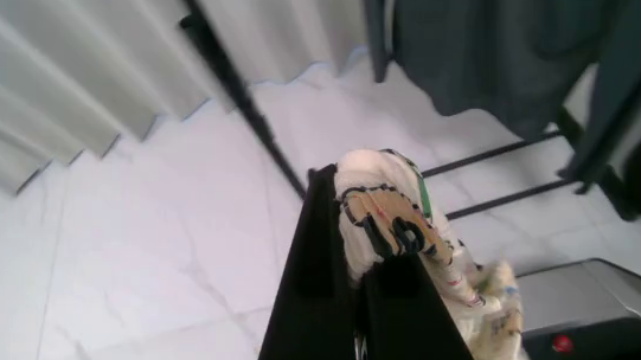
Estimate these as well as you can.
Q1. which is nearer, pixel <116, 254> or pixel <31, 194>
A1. The nearer one is pixel <116, 254>.

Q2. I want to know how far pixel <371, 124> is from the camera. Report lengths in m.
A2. Approximately 1.23 meters.

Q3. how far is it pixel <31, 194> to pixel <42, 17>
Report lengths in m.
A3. About 0.75 meters.

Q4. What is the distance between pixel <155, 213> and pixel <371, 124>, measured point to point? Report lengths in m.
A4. About 0.77 meters.

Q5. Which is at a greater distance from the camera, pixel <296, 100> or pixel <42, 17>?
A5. Looks like pixel <296, 100>.

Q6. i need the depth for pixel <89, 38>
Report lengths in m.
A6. That's 1.11 meters.

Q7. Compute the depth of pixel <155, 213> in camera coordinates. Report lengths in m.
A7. 1.26 meters, roughly.

